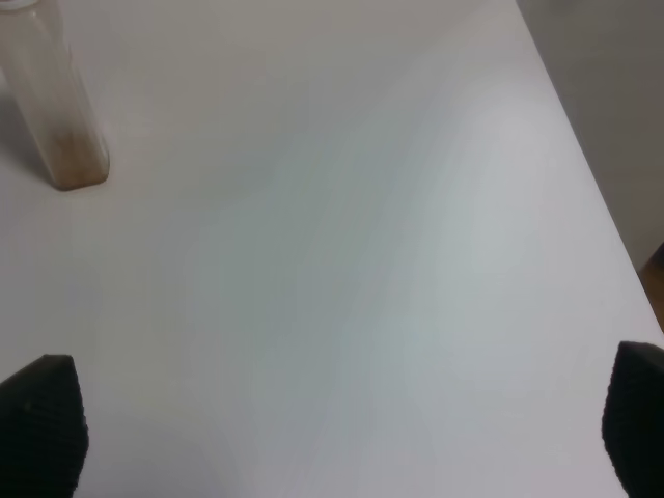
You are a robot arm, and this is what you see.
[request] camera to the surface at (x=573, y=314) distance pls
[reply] 39.7 centimeters
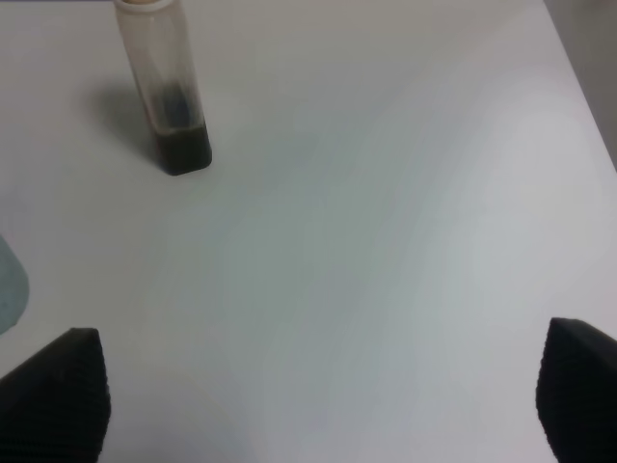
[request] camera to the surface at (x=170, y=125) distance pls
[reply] 40.9 centimeters
